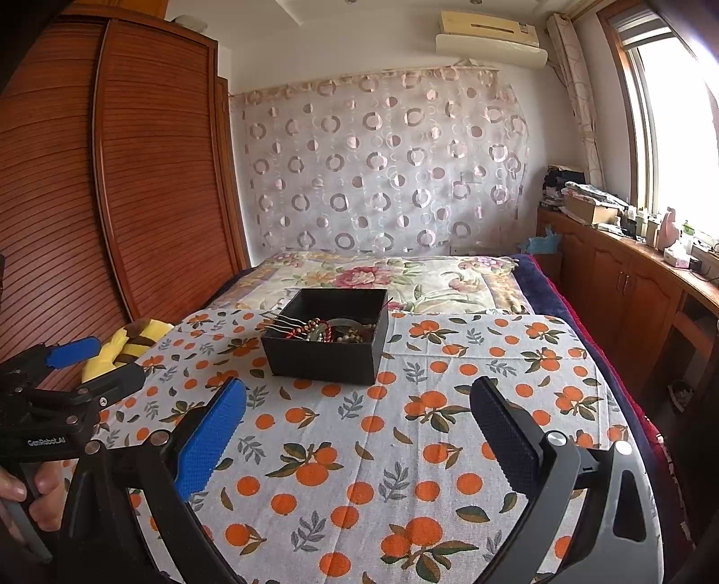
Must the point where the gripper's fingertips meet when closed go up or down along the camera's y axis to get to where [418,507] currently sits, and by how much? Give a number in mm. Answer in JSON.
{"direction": "down", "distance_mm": 118}

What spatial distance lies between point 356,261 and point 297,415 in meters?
1.25

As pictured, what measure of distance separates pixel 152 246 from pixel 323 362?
959 mm

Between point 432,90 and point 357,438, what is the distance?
2.21 metres

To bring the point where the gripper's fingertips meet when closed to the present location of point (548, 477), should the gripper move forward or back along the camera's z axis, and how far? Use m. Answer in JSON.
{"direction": "back", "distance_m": 0.084}

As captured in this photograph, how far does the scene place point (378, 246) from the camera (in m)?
2.20

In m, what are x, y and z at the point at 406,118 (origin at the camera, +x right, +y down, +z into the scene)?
(0.353, -1.360, 1.697)

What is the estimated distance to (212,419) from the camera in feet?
0.26

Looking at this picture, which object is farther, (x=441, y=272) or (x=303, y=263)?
(x=303, y=263)

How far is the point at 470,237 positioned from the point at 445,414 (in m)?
2.04

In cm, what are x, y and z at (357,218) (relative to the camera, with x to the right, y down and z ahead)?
(-0.6, -66.8, 212.5)

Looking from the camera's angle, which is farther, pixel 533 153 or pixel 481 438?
pixel 533 153

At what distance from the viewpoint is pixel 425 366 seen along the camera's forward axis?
1.018 ft

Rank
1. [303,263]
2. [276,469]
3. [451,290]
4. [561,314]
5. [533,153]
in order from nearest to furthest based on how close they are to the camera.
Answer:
1. [276,469]
2. [561,314]
3. [451,290]
4. [303,263]
5. [533,153]

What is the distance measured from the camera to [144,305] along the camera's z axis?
792mm

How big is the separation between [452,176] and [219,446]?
7.098ft

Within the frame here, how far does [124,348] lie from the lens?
49.5 cm

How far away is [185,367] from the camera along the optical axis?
1.117ft

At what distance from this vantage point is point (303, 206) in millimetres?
2145

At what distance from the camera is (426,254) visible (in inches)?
85.19

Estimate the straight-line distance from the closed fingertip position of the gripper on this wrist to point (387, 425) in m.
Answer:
0.14

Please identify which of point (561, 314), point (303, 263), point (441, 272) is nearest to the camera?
point (561, 314)

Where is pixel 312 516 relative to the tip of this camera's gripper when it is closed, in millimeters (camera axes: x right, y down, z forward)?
(-36, 127, 34)

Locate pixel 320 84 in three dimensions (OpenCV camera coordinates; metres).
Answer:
(-0.293, -1.706, 1.649)

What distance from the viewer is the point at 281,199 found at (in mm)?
2142

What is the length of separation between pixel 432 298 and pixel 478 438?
0.84 m

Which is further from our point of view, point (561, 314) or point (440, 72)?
point (440, 72)
